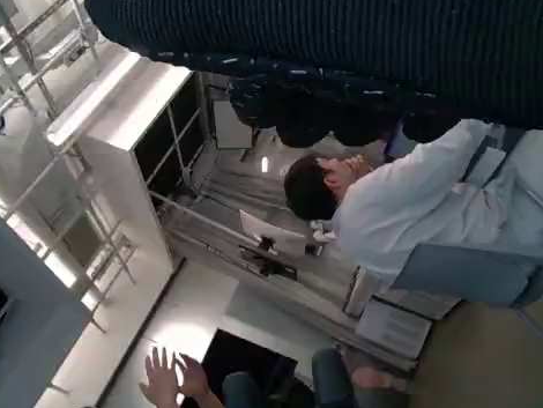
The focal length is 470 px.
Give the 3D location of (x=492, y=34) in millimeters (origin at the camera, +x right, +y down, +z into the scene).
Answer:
(29, -23, 59)

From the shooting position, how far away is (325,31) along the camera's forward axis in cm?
6.8

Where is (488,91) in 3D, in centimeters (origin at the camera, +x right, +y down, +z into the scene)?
(3.1, -1.6, 6.3)

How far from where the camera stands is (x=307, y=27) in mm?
69

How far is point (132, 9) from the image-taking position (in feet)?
0.270

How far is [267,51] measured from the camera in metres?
0.073

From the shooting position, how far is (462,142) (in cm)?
93.4

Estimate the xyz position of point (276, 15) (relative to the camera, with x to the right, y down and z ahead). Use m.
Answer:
(0.001, -0.029, 0.070)

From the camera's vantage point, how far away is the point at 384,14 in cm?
6.4

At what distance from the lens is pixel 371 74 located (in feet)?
0.226

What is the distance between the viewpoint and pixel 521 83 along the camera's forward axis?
2.35 inches

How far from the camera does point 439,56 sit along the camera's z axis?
6.3cm
